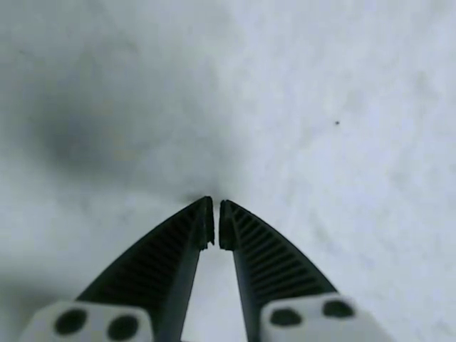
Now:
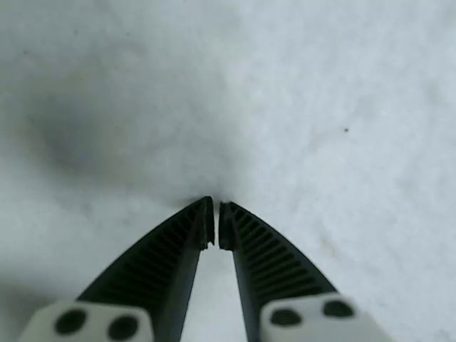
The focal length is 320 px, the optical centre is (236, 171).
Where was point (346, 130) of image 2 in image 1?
[337, 123]
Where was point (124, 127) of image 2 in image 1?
[120, 125]
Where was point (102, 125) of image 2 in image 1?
[99, 123]
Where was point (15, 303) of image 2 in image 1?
[20, 300]
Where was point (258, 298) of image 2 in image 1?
on the gripper
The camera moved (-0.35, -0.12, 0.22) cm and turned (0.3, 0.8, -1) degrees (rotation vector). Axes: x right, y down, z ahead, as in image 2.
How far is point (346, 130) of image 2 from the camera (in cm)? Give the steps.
Same point in image 1: (337, 123)
Lens distortion: small
Without the rotation = (337, 123) rotated by (-0.3, -0.8, 1) degrees = (333, 127)
Disparity in x = 333 - 346 = -13 px
Pixels from centre = 333 - 236 = 97 px
Depth = (focal length * move right - pixels from centre * move ahead) / disparity = (320 * (-0.35) - 97 * 0.22) / (-13) = (-112 - 21.34) / (-13) = -133.34 / (-13) = 10.3 cm
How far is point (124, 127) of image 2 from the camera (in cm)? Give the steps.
Same point in image 1: (120, 125)
Lens distortion: small
Without the rotation = (120, 125) rotated by (-0.3, -0.8, 1) degrees = (116, 124)
Disparity in x = 116 - 124 = -8 px, too small to triangulate
Depth ≈ 10.7 cm
